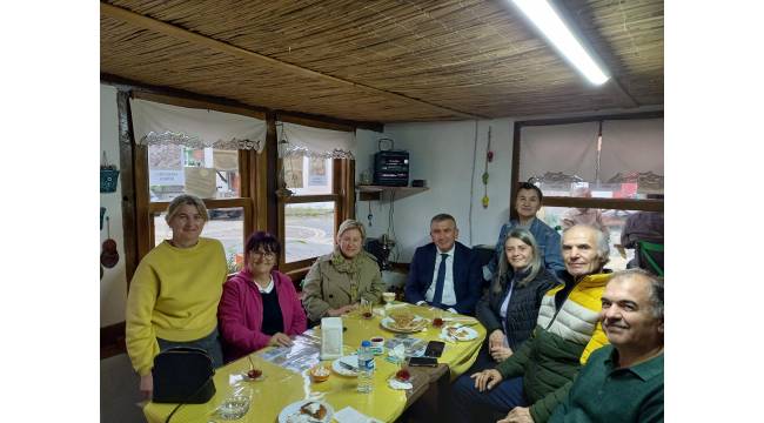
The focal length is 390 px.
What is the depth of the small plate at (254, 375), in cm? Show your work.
Edge pixels: (242, 375), (262, 374)
Actual size ≈ 8.4 cm
Apparent size = √((262 - 242)² + (375 - 374)²) = 20 px
Depth = focal length × actual size / apparent size = 390 × 8.4 / 20 = 163.8 cm
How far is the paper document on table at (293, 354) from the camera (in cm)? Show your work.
Edge pixels: (267, 361), (317, 339)
Actual size ≈ 26.0 cm
Apparent size = √((317 - 267)² + (361 - 339)²) = 55 px
Depth = focal length × actual size / apparent size = 390 × 26.0 / 55 = 184.4 cm
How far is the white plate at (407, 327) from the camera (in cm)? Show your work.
Edge pixels: (379, 325), (426, 325)
Actual size ≈ 26.9 cm
Apparent size = 426 - 379 = 47 px
Depth = focal length × actual size / apparent size = 390 × 26.9 / 47 = 223.2 cm
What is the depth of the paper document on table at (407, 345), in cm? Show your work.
Edge pixels: (383, 346), (425, 346)
Actual size ≈ 21.5 cm
Apparent size = 425 - 383 = 42 px
Depth = focal length × actual size / apparent size = 390 × 21.5 / 42 = 199.6 cm
